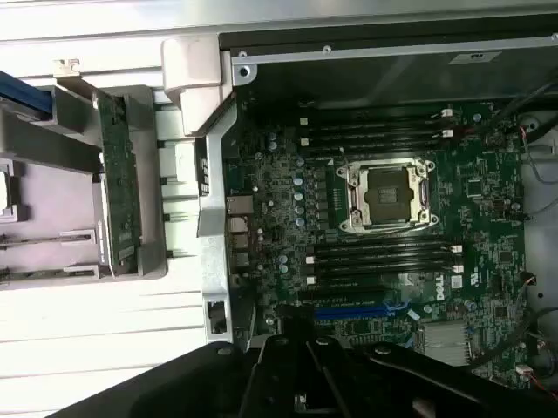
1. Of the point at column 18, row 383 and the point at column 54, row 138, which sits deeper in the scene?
In this photo, of the point at column 18, row 383 and the point at column 54, row 138, the more distant one is the point at column 18, row 383.
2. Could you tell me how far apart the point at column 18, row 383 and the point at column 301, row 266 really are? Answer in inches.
The 3D distance between the point at column 18, row 383 and the point at column 301, row 266 comes to 13.2 inches.
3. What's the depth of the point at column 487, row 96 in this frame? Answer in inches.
Looking through the camera, the point at column 487, row 96 is about 13.6 inches away.
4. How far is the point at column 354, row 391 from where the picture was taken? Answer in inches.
The picture puts the point at column 354, row 391 at a depth of 3.1 inches.
